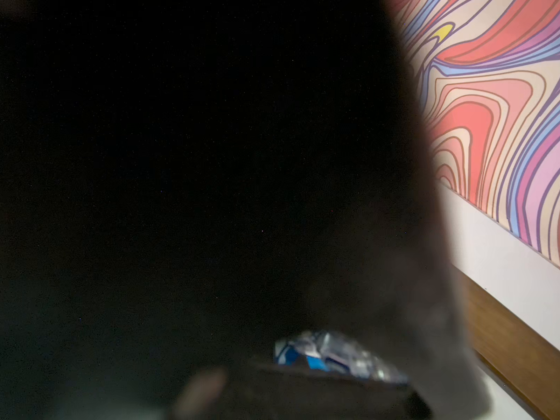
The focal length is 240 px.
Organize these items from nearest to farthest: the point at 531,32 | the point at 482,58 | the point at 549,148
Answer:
the point at 531,32, the point at 549,148, the point at 482,58

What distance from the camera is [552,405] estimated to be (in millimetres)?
162

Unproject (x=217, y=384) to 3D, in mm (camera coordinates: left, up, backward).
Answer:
(19, -50, -73)

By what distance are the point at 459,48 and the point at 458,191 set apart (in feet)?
0.944

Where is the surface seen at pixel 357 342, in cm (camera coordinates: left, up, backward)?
(-3.3, -5.3, -10.1)

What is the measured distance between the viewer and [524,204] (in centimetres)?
47.1

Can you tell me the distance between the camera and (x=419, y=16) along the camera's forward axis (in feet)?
1.667

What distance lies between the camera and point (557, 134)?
40.9 centimetres

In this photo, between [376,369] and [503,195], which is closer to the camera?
[376,369]

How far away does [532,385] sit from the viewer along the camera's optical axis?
0.552 ft

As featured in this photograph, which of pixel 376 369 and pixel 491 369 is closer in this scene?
pixel 376 369

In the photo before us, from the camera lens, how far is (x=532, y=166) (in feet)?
1.462

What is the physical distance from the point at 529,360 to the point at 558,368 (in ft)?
0.056

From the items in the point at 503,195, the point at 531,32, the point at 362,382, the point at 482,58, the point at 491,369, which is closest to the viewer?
the point at 362,382

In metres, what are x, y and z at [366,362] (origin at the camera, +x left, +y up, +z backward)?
(-0.029, -0.047, -0.078)

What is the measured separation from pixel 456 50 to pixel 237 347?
25.66 inches

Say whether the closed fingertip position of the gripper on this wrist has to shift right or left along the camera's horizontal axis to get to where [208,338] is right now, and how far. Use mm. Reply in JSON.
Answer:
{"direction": "left", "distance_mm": 26}

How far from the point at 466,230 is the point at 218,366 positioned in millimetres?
554

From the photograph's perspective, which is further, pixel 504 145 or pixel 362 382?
pixel 504 145

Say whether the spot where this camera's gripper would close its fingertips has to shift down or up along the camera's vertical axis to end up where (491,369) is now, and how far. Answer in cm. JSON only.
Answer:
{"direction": "down", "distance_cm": 6.3}

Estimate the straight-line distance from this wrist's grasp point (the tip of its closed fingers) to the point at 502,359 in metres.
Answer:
0.196

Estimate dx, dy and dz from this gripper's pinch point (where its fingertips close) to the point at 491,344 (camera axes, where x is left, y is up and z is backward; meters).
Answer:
(-0.165, -0.049, -0.088)

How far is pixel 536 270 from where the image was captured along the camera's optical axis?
423 mm

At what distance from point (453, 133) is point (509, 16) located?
0.653ft

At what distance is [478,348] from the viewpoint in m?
0.183

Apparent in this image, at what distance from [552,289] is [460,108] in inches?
14.12

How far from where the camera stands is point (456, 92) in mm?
501
